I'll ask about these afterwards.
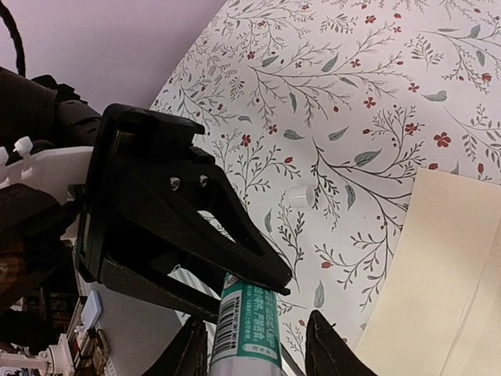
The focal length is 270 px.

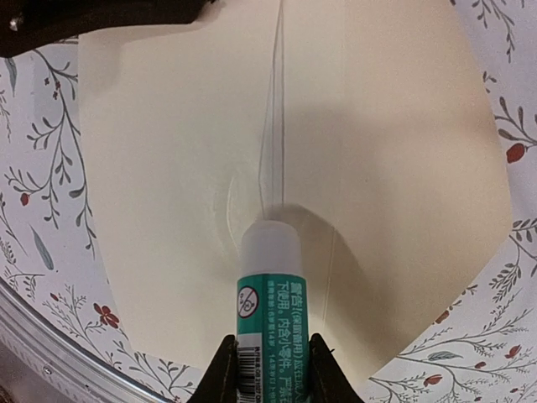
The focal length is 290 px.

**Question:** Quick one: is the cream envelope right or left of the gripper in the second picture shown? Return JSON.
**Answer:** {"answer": "right"}

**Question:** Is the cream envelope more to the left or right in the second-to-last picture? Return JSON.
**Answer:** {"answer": "right"}

